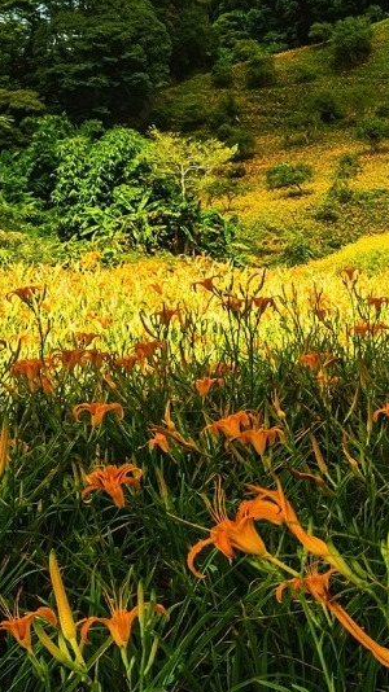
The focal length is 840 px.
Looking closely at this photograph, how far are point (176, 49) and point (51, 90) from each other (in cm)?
895

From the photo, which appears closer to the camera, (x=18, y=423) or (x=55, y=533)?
(x=55, y=533)

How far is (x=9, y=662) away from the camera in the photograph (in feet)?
4.19

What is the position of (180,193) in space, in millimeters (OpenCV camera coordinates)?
(-203, -2293, 12339)

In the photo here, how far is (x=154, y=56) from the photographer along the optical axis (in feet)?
86.1

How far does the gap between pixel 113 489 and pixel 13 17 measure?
1087 inches

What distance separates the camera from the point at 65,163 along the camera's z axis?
13.7 metres

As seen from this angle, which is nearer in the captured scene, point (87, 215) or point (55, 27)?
point (87, 215)

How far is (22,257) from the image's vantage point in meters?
10.1

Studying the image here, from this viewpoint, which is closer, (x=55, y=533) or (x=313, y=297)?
(x=55, y=533)

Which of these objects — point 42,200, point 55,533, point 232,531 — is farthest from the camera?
point 42,200

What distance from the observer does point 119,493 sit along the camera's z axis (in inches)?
44.7

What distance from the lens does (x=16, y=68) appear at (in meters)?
24.9

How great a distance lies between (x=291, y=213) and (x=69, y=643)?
1797 cm

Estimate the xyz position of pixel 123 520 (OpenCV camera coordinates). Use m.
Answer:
(-0.14, 0.33, 1.70)

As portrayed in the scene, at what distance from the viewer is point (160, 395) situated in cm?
226

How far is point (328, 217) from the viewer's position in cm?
1817

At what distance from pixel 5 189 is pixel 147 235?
251 inches

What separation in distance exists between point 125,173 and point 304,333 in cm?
995

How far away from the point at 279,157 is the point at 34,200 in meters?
9.37

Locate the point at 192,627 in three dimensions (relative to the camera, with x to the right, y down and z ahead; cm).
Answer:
(0, 36, 117)

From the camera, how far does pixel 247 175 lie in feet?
71.9

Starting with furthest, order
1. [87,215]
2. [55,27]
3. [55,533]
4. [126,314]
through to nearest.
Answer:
1. [55,27]
2. [87,215]
3. [126,314]
4. [55,533]
